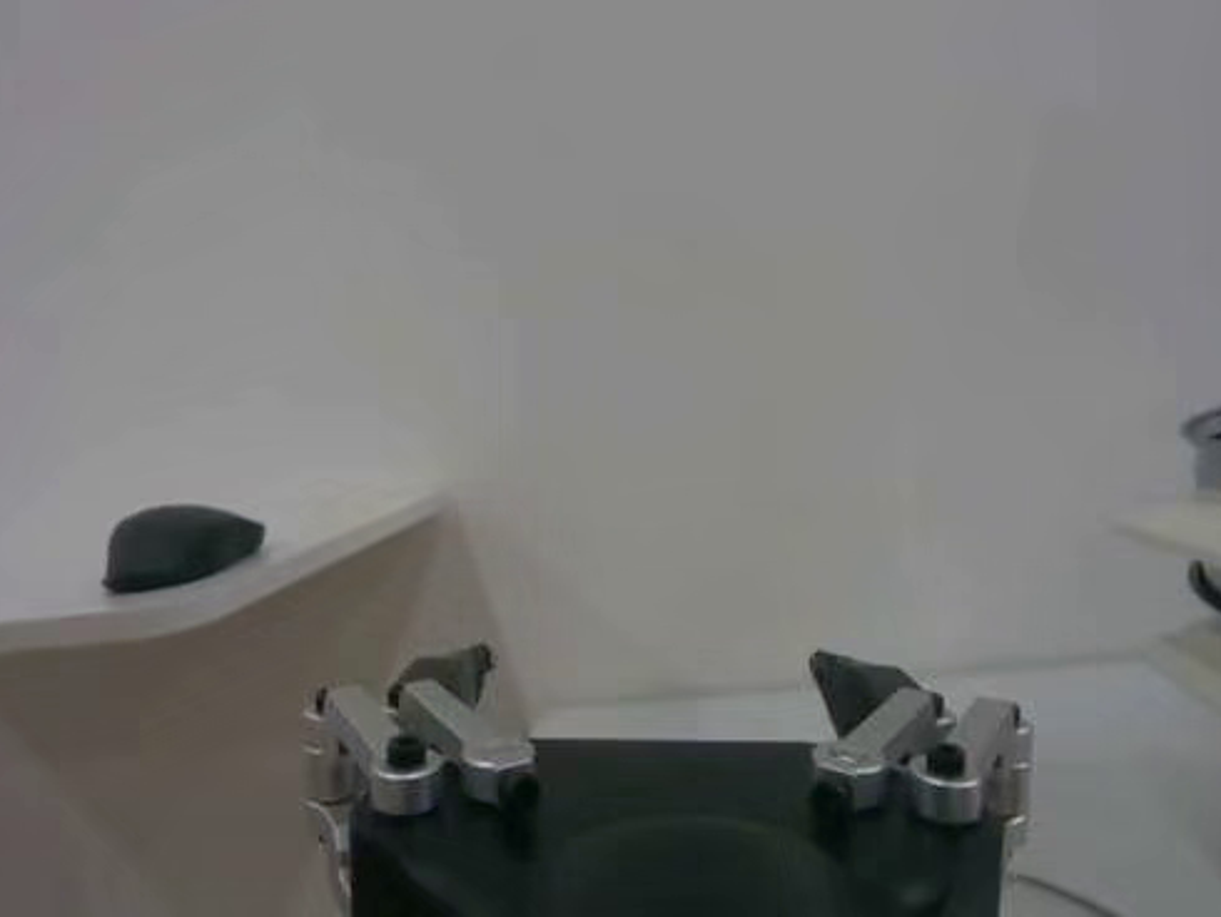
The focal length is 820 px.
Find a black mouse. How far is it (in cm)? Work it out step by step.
Location: (173, 541)
Endpoints: (108, 557), (262, 527)
Apparent size = √((262 - 108)² + (557 - 527)²) = 157 px
Real size ≈ 9.0 cm
Distance = focal length × real size / apparent size = 820 × 9.0 / 157 = 47.0 cm
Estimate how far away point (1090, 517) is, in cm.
64.5
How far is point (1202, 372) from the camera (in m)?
0.614
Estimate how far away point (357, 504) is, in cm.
69.5
